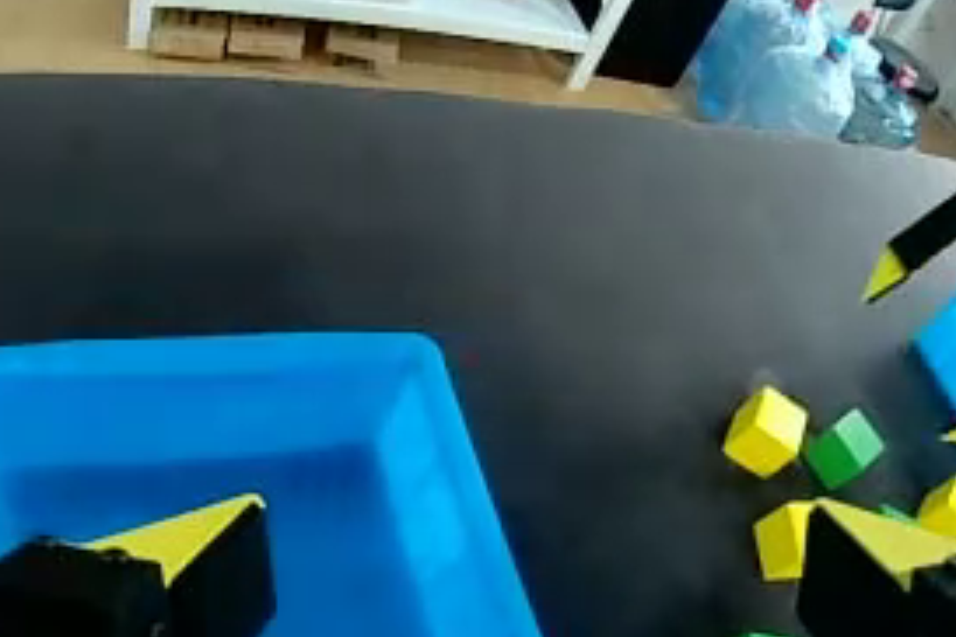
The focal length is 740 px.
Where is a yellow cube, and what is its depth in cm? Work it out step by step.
Position in the image: (761, 446)
Endpoints: (748, 471), (785, 395)
Size in pixels = √((785 − 748)² + (471 − 395)²) = 85 px
Real size ≈ 4.4 cm
Distance = focal length × real size / size in pixels = 740 × 4.4 / 85 = 38.3 cm
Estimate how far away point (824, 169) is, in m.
0.617
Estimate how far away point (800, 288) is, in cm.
48.4
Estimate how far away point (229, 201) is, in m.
0.346
